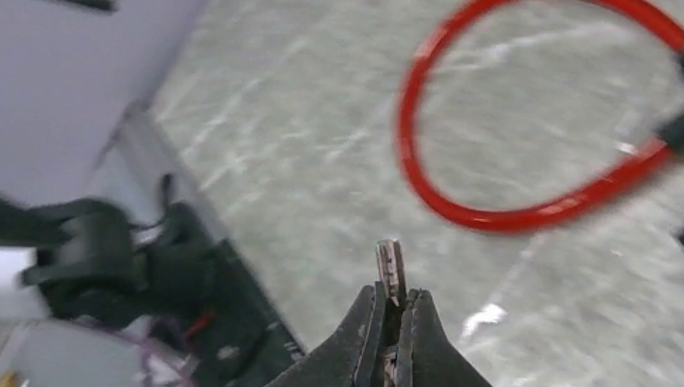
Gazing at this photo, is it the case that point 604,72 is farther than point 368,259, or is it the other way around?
point 368,259

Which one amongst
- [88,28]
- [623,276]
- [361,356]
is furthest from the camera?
[88,28]

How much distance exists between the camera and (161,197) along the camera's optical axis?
0.664 meters

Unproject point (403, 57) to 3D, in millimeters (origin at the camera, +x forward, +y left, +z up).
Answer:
(479, -49, 105)

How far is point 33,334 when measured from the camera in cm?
81.4

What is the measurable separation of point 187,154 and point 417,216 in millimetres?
325

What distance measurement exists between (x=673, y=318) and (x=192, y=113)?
52.6cm

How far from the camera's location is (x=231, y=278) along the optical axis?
54.5cm

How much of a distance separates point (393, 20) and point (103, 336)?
0.456 m

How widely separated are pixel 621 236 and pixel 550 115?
0.304 ft

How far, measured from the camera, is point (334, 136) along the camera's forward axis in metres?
0.512

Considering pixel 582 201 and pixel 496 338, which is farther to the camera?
pixel 496 338

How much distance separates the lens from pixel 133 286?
0.481m

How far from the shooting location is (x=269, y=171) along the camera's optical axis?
562 millimetres

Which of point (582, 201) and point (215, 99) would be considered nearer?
point (582, 201)

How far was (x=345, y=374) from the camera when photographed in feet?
0.289

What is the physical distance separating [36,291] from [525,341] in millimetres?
321

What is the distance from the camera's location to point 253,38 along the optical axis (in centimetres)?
63.4

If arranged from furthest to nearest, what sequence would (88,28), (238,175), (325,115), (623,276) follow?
(88,28) > (238,175) > (325,115) > (623,276)

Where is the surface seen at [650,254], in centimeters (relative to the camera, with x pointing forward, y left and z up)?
(30.9, -16.5, -3.3)

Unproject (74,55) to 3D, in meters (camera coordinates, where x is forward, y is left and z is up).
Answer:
(0.708, 0.285, 0.147)

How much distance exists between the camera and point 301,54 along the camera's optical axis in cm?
57.1

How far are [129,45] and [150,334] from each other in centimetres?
32.5
